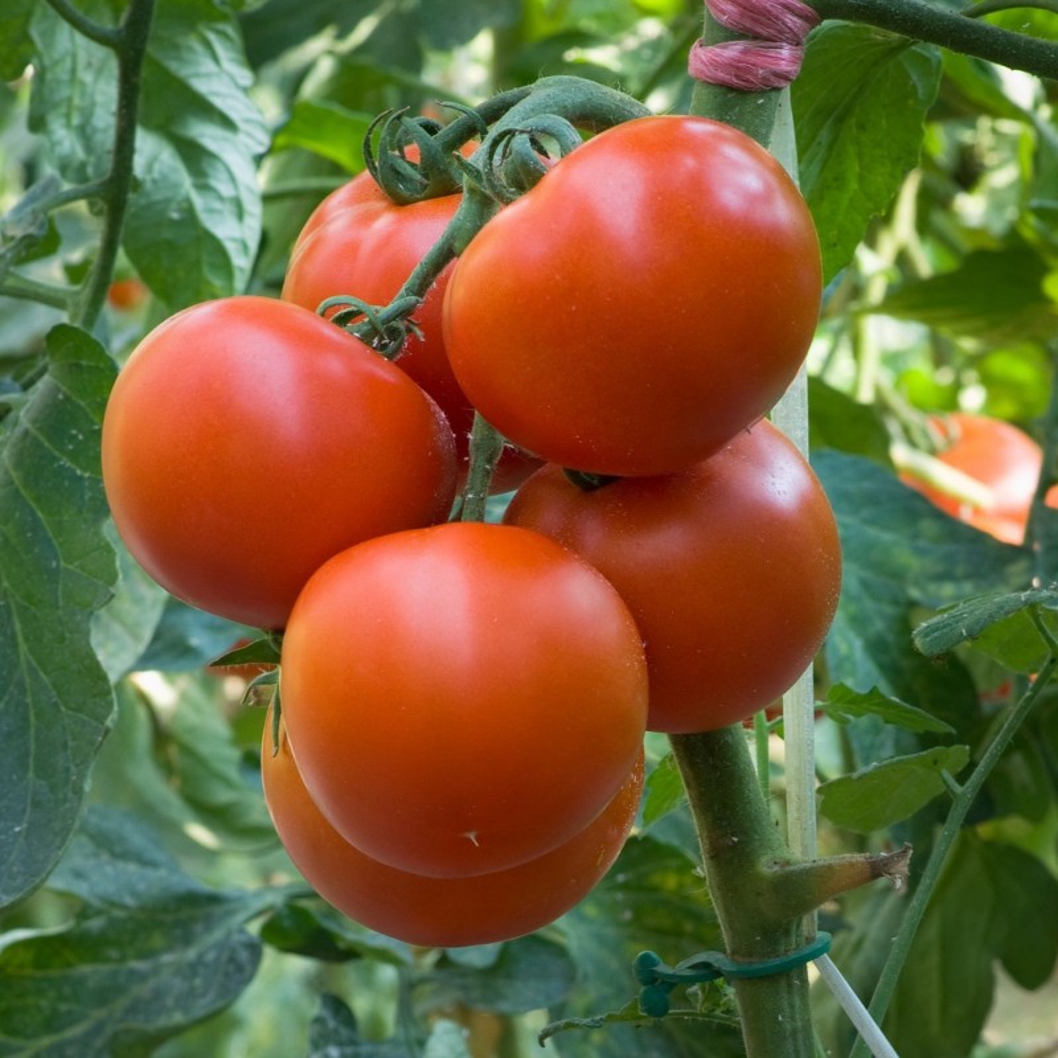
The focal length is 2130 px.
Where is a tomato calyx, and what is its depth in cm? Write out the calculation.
Position in the image: (523, 156)
Opposite edges: (478, 184), (571, 123)
Size in the image = √((571 − 478)² + (184 − 123)²) = 111 px
Actual size ≈ 2.2 cm
Distance = focal length × actual size ÷ size in the image = 2130 × 2.2 ÷ 111 = 42.2 cm
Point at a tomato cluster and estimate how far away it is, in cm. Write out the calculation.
Position in the image: (540, 601)
Opposite edges: (315, 885), (692, 118)
Size in the image = √((692 − 315)² + (885 − 118)²) = 855 px
Actual size ≈ 16.2 cm
Distance = focal length × actual size ÷ size in the image = 2130 × 16.2 ÷ 855 = 40.4 cm
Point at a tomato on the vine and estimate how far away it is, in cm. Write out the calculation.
Position in the image: (441, 897)
Opposite edges: (287, 849), (591, 886)
Size in the image = √((591 − 287)² + (886 − 849)²) = 306 px
Actual size ≈ 6.2 cm
Distance = focal length × actual size ÷ size in the image = 2130 × 6.2 ÷ 306 = 43.2 cm
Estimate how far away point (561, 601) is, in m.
0.394
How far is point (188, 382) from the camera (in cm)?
41.0
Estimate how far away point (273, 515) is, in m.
0.408
